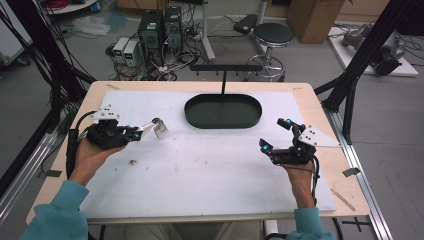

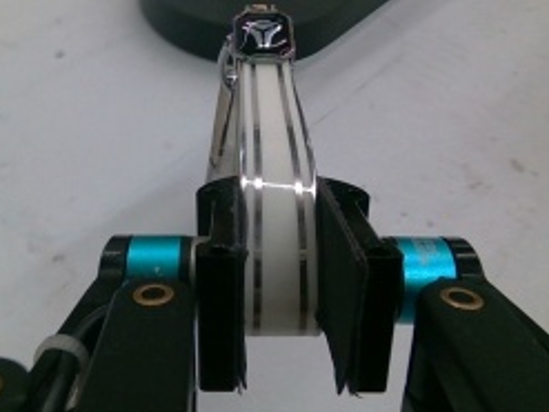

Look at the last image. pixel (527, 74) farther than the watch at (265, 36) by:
0.219 m.
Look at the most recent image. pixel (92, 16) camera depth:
0.315 m.
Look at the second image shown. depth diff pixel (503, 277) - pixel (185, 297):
0.180 m.
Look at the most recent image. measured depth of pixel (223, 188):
0.089 m.
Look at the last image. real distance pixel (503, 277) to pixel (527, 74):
0.164 m.
